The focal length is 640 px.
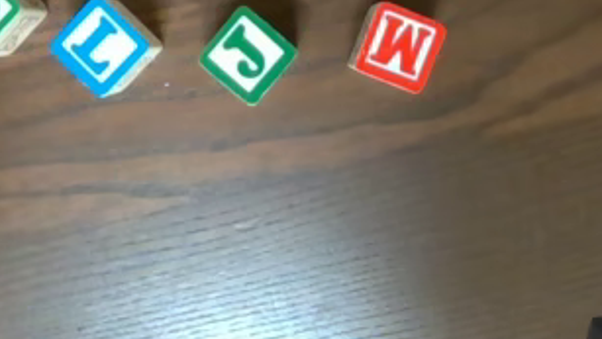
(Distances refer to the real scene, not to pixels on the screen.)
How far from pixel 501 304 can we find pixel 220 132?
0.528 ft

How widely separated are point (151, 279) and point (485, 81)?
18.3 centimetres

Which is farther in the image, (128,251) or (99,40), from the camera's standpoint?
(128,251)

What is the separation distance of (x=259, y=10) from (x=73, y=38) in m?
0.08

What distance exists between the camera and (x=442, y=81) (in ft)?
0.96

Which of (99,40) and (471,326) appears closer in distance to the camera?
(99,40)

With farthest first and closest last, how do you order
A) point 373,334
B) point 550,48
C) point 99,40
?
point 373,334 → point 550,48 → point 99,40

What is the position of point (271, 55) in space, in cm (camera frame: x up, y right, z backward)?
(4.6, -1.2, -25.8)

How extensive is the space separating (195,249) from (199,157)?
4.5cm

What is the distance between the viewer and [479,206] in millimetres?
305

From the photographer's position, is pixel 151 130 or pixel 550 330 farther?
pixel 550 330

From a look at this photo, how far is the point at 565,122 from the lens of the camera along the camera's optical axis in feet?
0.97

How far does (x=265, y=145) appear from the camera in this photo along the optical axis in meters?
0.30

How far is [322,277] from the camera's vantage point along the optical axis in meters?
0.31

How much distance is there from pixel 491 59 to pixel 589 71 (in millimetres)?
47

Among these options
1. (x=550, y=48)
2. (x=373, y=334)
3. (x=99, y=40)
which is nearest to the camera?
(x=99, y=40)

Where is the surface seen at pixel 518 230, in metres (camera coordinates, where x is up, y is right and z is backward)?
(-0.029, 0.105, -0.307)

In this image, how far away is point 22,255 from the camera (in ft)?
1.00

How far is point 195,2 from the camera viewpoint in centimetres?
28.3

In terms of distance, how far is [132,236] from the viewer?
0.30m

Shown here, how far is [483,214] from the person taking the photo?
1.001 feet

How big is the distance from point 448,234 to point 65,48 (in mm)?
191

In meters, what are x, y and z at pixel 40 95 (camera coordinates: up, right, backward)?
(0.034, -0.119, -0.289)
